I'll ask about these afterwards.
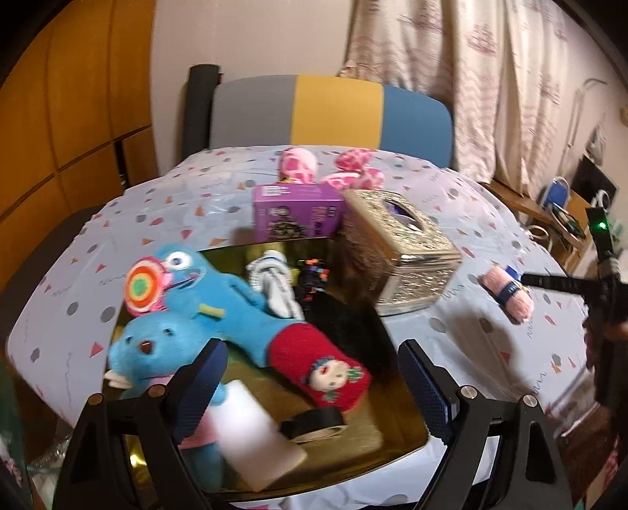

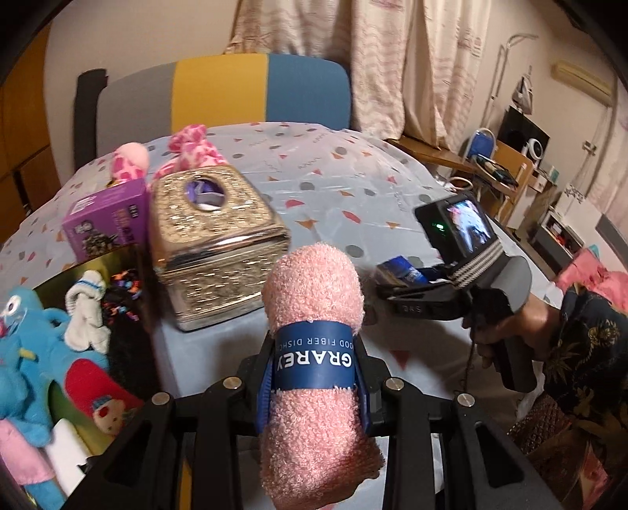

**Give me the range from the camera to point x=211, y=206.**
19.1 centimetres.

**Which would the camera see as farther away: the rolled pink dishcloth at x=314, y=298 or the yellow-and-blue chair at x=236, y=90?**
The yellow-and-blue chair.

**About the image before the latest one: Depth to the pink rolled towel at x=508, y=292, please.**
31.4 centimetres.

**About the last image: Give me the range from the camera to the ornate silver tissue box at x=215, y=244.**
16.7 centimetres.

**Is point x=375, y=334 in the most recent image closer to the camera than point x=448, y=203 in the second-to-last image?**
Yes.

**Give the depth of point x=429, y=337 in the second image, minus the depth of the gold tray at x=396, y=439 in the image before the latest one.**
7.2 centimetres.

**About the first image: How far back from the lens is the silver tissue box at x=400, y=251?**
23.2 centimetres.

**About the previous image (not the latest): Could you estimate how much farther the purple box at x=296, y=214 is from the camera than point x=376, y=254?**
5.0 centimetres.

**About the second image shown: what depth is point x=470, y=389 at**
19.9 centimetres.

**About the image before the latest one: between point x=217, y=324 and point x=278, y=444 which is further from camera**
Point x=217, y=324.

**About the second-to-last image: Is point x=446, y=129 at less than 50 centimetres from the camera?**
No.

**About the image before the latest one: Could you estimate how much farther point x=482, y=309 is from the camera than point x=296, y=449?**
16.2 centimetres.

